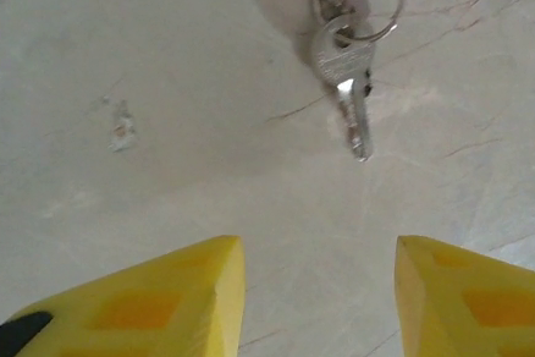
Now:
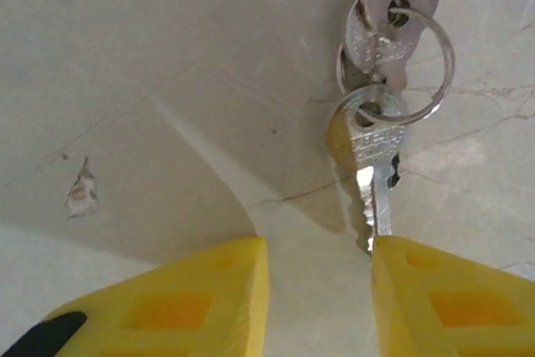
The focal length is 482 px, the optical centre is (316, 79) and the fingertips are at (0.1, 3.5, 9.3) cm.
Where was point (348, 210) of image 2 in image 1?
[334, 118]
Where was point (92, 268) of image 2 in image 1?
[137, 191]
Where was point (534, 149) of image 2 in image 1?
[472, 53]
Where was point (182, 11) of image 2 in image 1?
out of view
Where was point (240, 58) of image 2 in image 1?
[236, 5]
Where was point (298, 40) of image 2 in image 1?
out of view
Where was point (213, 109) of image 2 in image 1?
[220, 49]
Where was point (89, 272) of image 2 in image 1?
[135, 194]
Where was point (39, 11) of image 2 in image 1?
out of view
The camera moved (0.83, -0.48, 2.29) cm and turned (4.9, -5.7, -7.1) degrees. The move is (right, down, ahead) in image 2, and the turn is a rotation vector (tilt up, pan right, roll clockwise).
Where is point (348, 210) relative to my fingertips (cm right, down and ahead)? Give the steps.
In image 1: (334, 118)
Lens distortion: small
Corrected for the turn = (334, 118) rotated by (-4.9, 5.7, 7.1) degrees = (375, 165)
Parallax in y = 165 − 210 = -45 px
Pixels from centre = 165 − 79 = 86 px
Depth = (focal length × move down − pixels from centre × move ahead) ÷ parallax = (482 × (-0.48) − 86 × 2.29) ÷ (-45) = (-231.36 − 196.94) ÷ (-45) = -428.3 ÷ (-45) = 9.5 cm
Right of the camera = (x − centre x) × depth ÷ focal length = (348 − 316) × 9.5 ÷ 482 = 0.6 cm
Down from the camera = (y − centre y) × depth ÷ focal length = (210 − 79) × 9.5 ÷ 482 = 2.6 cm
From the fingertips = (right, down, depth) − fingertips = (0.6, 2.6, 9.5) − (0.1, 3.5, 9.3) = (0.5, -0.9, 0.2) cm
Is that point where the fingertips would close? maybe
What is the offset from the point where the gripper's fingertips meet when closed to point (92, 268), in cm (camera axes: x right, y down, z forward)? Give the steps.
In image 1: (137, 191)
Lens distortion: small
Corrected for the turn = (137, 191) rotated by (-4.9, 5.7, 7.1) degrees = (172, 211)
Parallax in x = 172 − 92 = 80 px
Pixels from centre = 172 − 316 = -144 px
Depth = (focal length × move right − pixels from centre × move ahead) ÷ parallax = (482 × 0.83 − (-144) × 2.29) ÷ 80 = (400.06 − (-329.76)) ÷ 80 = 729.82 ÷ 80 = 9.1 cm
Right of the camera = (x − centre x) × depth ÷ focal length = (92 − 316) × 9.1 ÷ 482 = -4.2 cm
Down from the camera = (y − centre y) × depth ÷ focal length = (268 − 79) × 9.1 ÷ 482 = 3.6 cm
From the fingertips = (right, down, depth) − fingertips = (-4.2, 3.6, 9.1) − (0.1, 3.5, 9.3) = (-4.3, 0.1, -0.2) cm
Is that point where the fingertips would close? maybe
